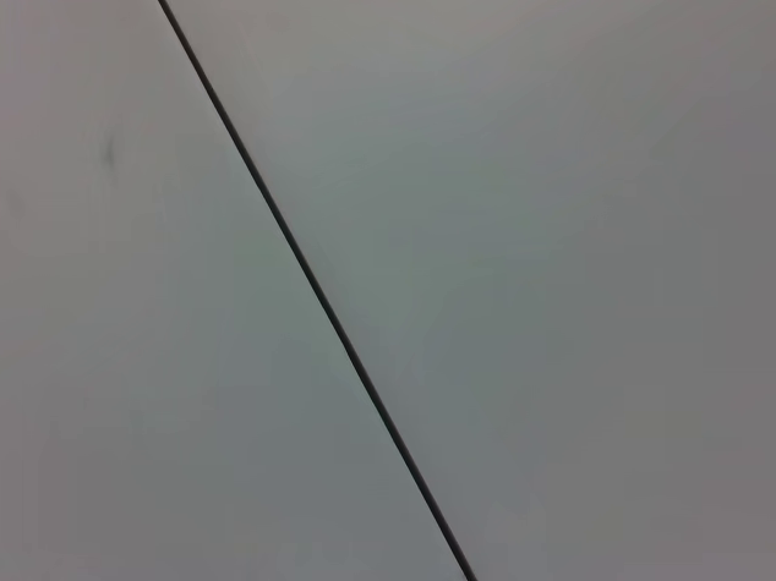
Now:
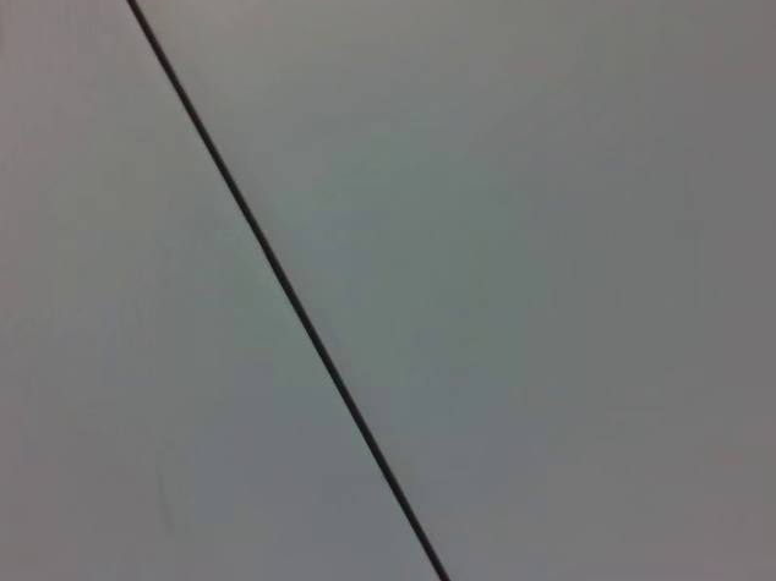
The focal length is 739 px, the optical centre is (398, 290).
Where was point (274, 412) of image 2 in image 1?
[358, 508]
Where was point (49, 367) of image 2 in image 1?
[151, 464]
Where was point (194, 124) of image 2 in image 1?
[283, 234]
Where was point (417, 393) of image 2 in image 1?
[496, 490]
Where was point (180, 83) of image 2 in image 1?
[271, 198]
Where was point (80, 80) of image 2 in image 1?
[182, 198]
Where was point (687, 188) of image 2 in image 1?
[755, 287]
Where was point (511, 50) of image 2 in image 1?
[576, 159]
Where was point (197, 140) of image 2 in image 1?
[286, 249]
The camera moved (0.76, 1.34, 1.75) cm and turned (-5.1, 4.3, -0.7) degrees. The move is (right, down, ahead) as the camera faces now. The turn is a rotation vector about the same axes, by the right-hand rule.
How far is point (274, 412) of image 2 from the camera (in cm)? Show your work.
In image 1: (358, 508)
Lens distortion: small
Without the rotation = (358, 508) rotated by (5.1, -4.3, 0.7) degrees = (301, 439)
Parallax in x = 301 - 274 = 27 px
Pixels from centre = 301 - 398 = -97 px
Depth = (focal length * move right - pixels from centre * move ahead) / parallax = (739 * 0.76 - (-97) * 1.75) / 27 = (561.64 - (-169.75)) / 27 = 731.39 / 27 = 27.1 cm
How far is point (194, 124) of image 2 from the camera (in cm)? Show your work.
In image 1: (283, 234)
Lens distortion: small
Without the rotation = (283, 234) rotated by (5.1, -4.3, 0.7) degrees = (225, 164)
Parallax in y = 164 - 124 = 40 px
Pixels from centre = 164 - 290 = -126 px
Depth = (focal length * move down - pixels from centre * move ahead) / parallax = (739 * 1.34 - (-126) * 1.75) / 40 = (990.26 - (-220.5)) / 40 = 1210.76 / 40 = 30.3 cm
